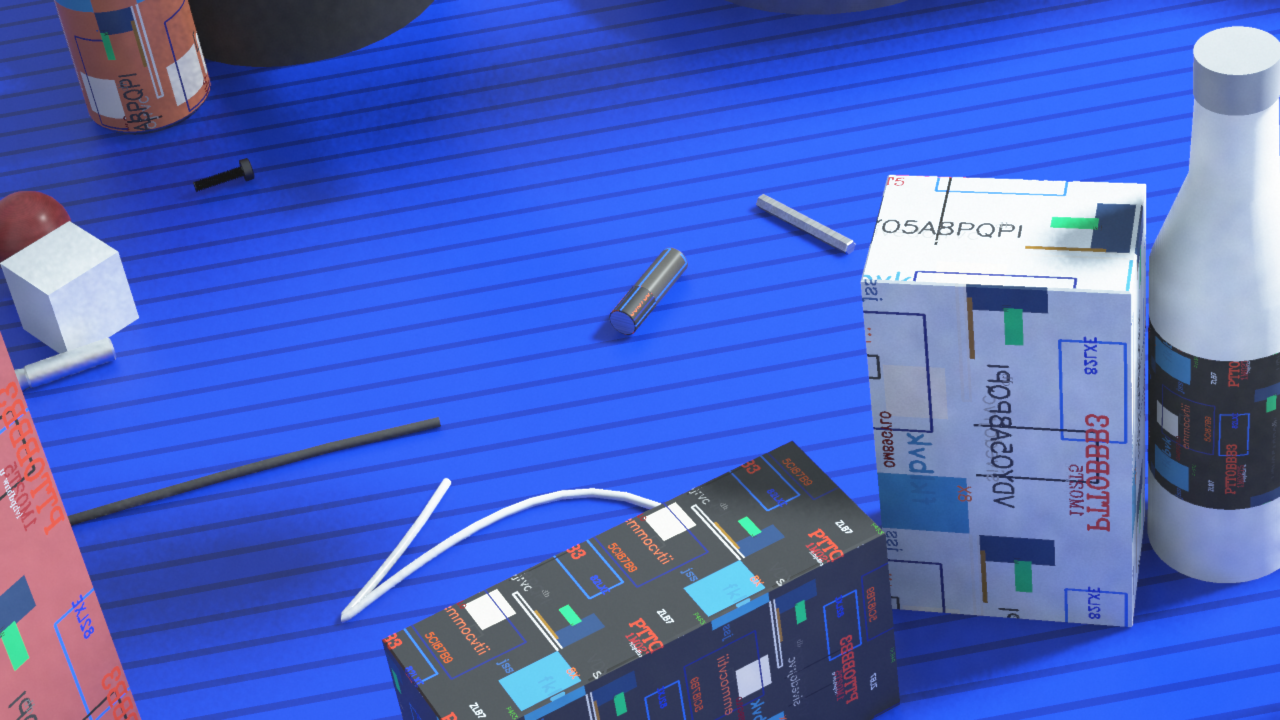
I want to know how far the surface at (1172, 333) is from the camera. Answer in centimeters. Answer in a sentence.
Its depth is about 95.5 cm.
In terms of distance to the camera, which is greater: the battery at (648, 291) or the box at (1009, 394)? Answer in a sentence.
My answer is the battery.
Compute the depth of the surface at (118, 26) in camera coordinates. Answer in centimeters. Answer in a sentence.
It's about 131.6 cm away.
Using depth, how far is the box at (1009, 394) from the battery at (648, 291)? Answer in centimeters. Tell me briefly.
About 27.9 cm.
